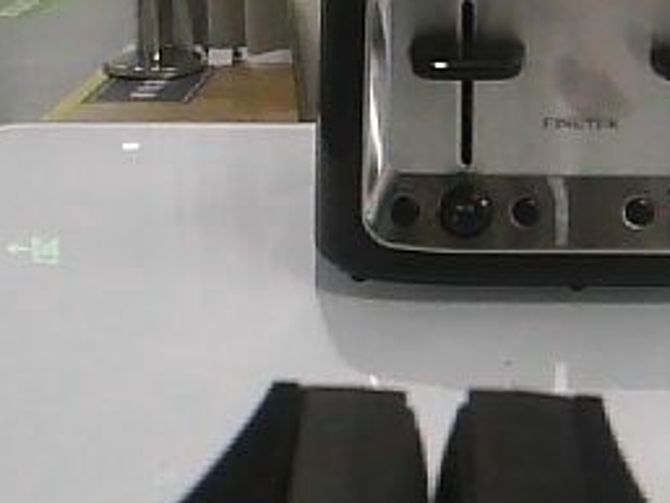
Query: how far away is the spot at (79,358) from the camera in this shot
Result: Approx. 23.6in.
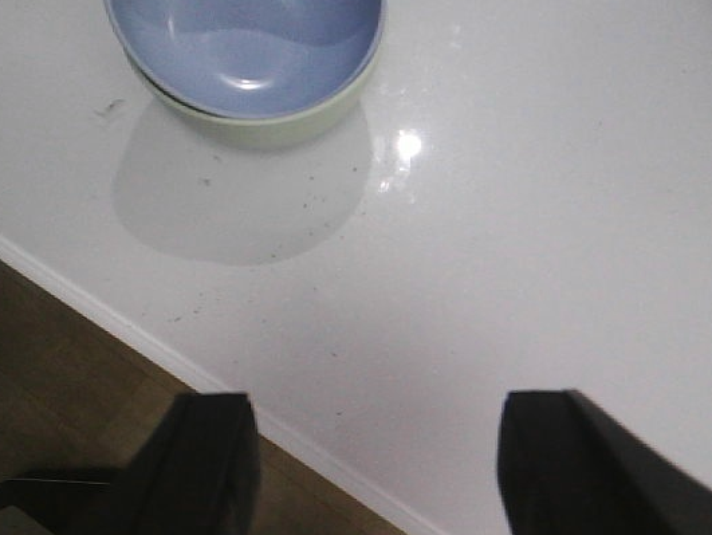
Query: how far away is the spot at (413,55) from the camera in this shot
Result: Approx. 15.8in.
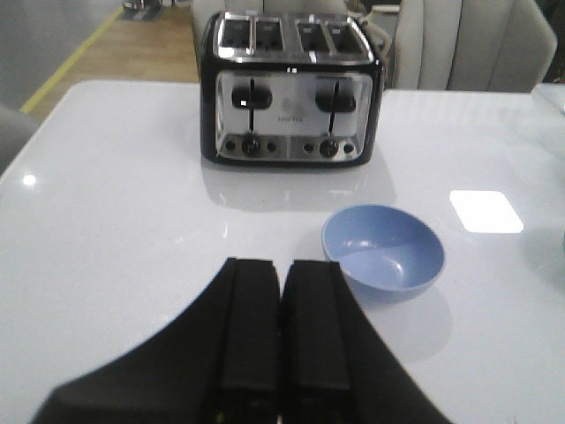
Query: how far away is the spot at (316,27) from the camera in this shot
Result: Approx. 27.5in.
